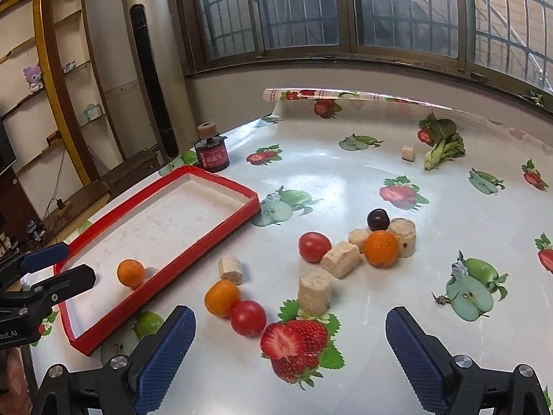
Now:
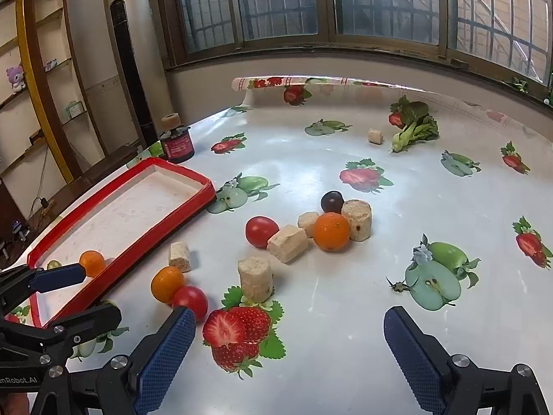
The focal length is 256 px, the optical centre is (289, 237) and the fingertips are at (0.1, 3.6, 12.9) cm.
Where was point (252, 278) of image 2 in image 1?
[315, 293]
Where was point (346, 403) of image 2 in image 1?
[400, 408]
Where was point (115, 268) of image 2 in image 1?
[159, 280]
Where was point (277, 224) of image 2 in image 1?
[329, 240]
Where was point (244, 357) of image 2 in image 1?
[305, 369]
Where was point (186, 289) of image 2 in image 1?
[245, 303]
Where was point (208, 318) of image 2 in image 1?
[266, 331]
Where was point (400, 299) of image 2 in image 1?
[442, 311]
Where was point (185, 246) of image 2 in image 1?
[237, 259]
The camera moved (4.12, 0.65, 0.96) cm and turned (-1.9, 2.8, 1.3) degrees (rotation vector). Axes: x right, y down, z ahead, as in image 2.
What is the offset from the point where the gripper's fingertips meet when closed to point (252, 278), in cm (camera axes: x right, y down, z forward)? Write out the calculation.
In image 1: (315, 293)
Lens distortion: small
Corrected for the turn = (315, 293) rotated by (1.9, -2.8, -1.3) degrees = (303, 284)
Disparity in x = 303 - 252 = 51 px
Pixels from centre = 303 - 289 = 14 px
Depth = (focal length * move right - pixels from centre * move ahead) / disparity = (256 * 4.12 - 14 * 0.96) / 51 = (1054.72 - 13.44) / 51 = 1041.28 / 51 = 20.4 cm
Right of the camera = (x - centre x) * depth / focal length = (252 - 289) * 20.4 / 256 = -2.9 cm
Down from the camera = (y - centre y) * depth / focal length = (278 - 237) * 20.4 / 256 = 3.3 cm
Offset = (right, down, depth) - fingertips = (-2.9, 3.3, 20.4) - (0.1, 3.6, 12.9) = (-3.0, -0.3, 7.5) cm
Between the fingers? no
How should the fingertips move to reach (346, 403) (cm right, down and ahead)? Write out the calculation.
In image 1: (400, 408)
Lens distortion: too large to triangulate
Depth: about 15.2 cm
Right of the camera: about 4.1 cm
Down from the camera: about 11.8 cm
Offset = (right, down, depth) - fingertips = (4.1, 11.8, 15.2) - (0.1, 3.6, 12.9) = (4.0, 8.2, 2.3) cm
Between the fingers? no
